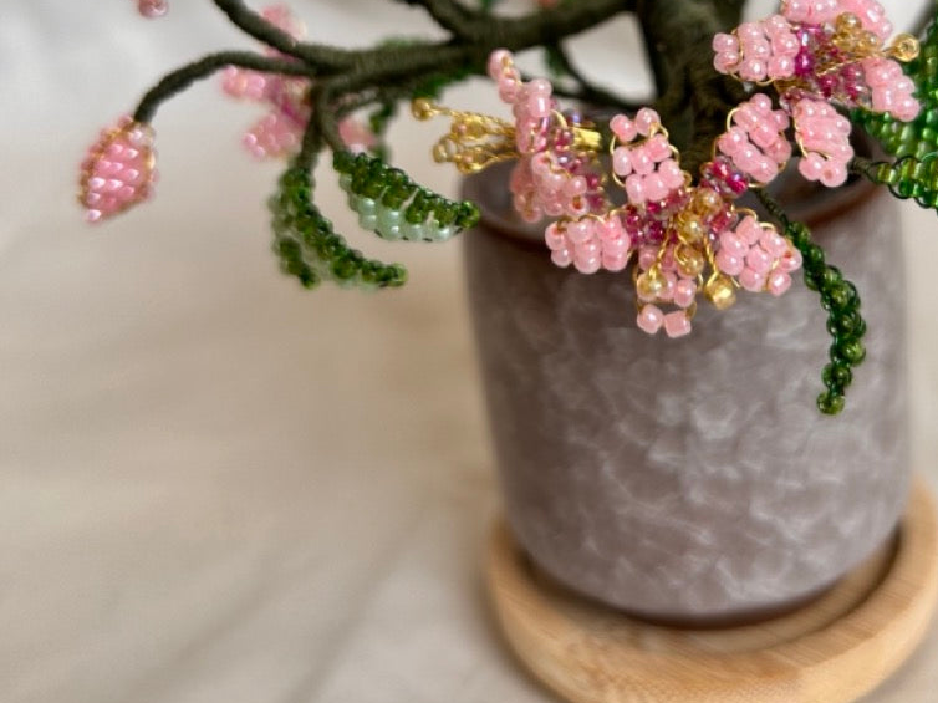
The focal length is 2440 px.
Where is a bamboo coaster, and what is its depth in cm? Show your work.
Pixel: (725, 657)
Opposite edges: (521, 660), (928, 621)
Apparent size = √((928 - 521)² + (660 - 621)²) = 409 px
Physical size ≈ 6.0 cm
Distance = focal length · physical size / apparent size = 2440 · 6.0 / 409 = 35.8 cm
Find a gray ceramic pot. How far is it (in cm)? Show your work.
Pixel: (692, 422)
Opposite edges: (484, 375), (908, 470)
Apparent size = √((908 - 484)² + (470 - 375)²) = 435 px
Physical size ≈ 6.1 cm
Distance = focal length · physical size / apparent size = 2440 · 6.1 / 435 = 34.2 cm
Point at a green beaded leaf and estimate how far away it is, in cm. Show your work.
Pixel: (834, 310)
Opposite edges: (765, 199), (841, 409)
Apparent size = √((841 - 765)² + (409 - 199)²) = 223 px
Physical size ≈ 2.7 cm
Distance = focal length · physical size / apparent size = 2440 · 2.7 / 223 = 29.5 cm
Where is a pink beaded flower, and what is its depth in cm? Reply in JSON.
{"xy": [822, 60], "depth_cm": 29.4}
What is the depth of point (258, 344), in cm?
45.2
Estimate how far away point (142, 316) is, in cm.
46.0
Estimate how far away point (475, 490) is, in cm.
41.3
